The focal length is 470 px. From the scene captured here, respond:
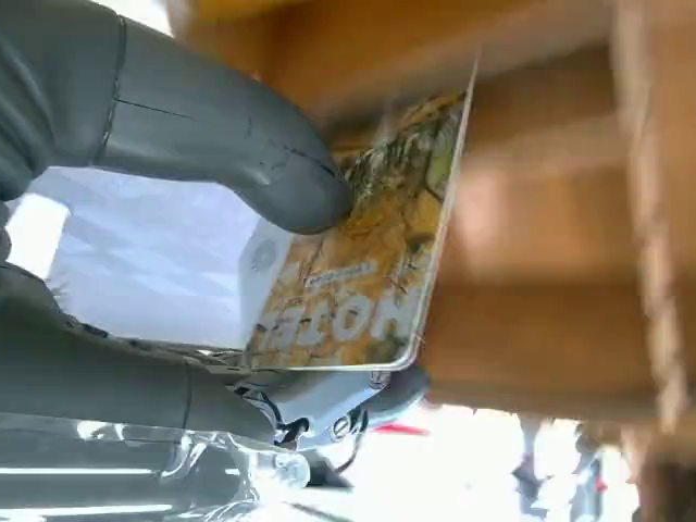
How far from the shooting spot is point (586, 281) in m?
0.208

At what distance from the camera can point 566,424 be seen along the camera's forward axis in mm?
188

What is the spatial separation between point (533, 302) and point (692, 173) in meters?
0.083

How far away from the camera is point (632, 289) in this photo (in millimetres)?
199

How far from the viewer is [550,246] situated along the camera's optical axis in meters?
0.201

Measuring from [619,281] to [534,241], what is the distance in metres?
0.039

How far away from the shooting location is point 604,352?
7.62 inches

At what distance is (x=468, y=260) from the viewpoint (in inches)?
8.79

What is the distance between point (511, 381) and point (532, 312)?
0.107ft

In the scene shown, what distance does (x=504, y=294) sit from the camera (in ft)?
0.741

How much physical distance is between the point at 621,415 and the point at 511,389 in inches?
1.62

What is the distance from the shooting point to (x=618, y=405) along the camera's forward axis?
7.17 inches

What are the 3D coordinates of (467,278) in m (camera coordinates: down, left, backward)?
(0.009, -0.058, -0.232)

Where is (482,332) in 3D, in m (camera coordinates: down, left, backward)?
(0.033, -0.063, -0.222)
